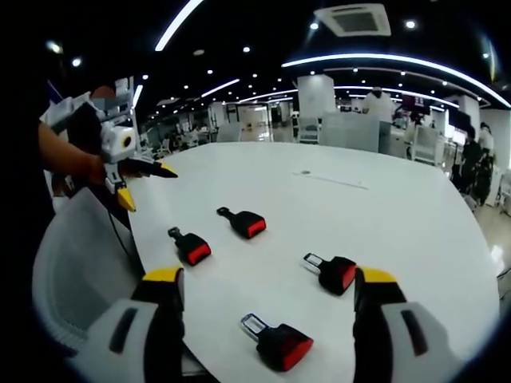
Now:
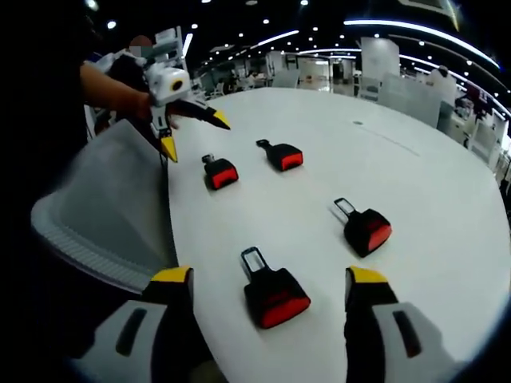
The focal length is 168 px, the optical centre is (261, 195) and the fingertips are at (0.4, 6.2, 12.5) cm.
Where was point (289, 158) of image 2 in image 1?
[254, 226]
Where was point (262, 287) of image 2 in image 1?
[271, 342]
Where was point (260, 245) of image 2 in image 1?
[254, 310]
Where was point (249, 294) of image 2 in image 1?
[262, 351]
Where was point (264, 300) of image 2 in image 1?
[278, 351]
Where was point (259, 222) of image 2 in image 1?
[245, 290]
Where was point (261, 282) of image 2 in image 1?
[268, 338]
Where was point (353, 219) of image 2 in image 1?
[324, 269]
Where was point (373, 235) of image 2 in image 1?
[344, 277]
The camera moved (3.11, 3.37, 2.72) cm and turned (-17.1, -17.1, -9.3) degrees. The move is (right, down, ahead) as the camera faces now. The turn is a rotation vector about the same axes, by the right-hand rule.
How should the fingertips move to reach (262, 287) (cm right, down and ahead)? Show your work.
In image 1: (271, 342)
Lens distortion: too large to triangulate
Depth by eye ~ 13.2 cm
Right of the camera ~ 0.0 cm
Down from the camera ~ 8.1 cm
From the fingertips = (right, down, depth) - fingertips = (0.0, 8.1, 13.2) - (0.4, 6.2, 12.5) = (-0.4, 1.9, 0.7) cm
Is that point where the fingertips would close? no
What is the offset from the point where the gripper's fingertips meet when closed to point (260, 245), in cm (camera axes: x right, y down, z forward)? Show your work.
In image 1: (254, 310)
Lens distortion: too large to triangulate
Depth by eye ~ 19.5 cm
Right of the camera ~ -0.1 cm
Down from the camera ~ 6.0 cm
From the fingertips = (right, down, depth) - fingertips = (-0.1, 6.0, 19.5) - (0.4, 6.2, 12.5) = (-0.5, -0.2, 7.0) cm
Is that point where the fingertips would close? no
